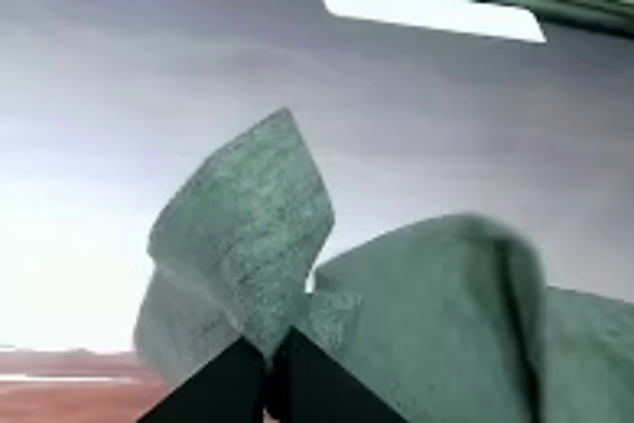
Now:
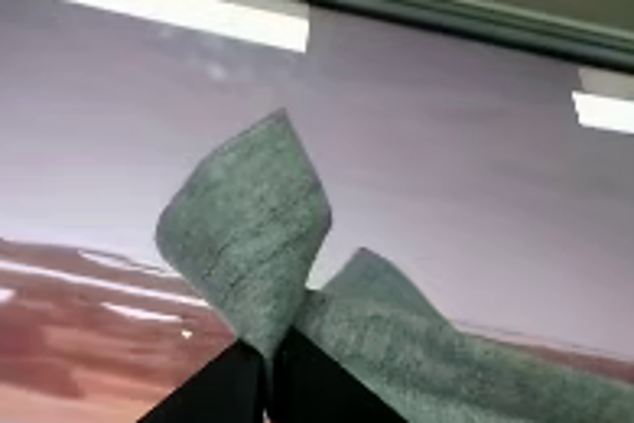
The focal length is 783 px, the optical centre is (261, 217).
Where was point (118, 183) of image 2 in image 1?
out of view
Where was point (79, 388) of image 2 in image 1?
out of view
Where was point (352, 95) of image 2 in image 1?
[76, 55]
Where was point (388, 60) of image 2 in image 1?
[117, 4]
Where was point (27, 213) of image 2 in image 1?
out of view
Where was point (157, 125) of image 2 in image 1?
out of view
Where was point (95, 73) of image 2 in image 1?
out of view
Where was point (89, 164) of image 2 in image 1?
out of view
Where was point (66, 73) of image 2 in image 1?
out of view
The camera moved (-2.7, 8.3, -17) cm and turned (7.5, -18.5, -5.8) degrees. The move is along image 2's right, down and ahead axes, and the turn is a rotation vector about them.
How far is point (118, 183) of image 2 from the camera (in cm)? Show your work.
In image 1: out of view, so can't triangulate
Depth ≈ 78.3 cm
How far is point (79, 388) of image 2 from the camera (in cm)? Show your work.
In image 1: out of view, so can't triangulate
Depth ≈ 67.3 cm
